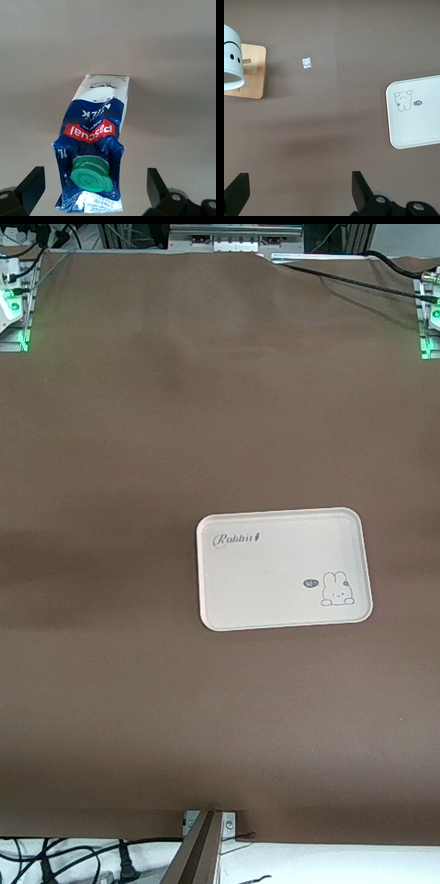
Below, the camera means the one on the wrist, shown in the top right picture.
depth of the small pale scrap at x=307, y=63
Roughly 541 mm from the viewpoint.
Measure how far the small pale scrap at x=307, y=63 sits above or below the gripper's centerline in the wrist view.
I'd say 174 mm up.
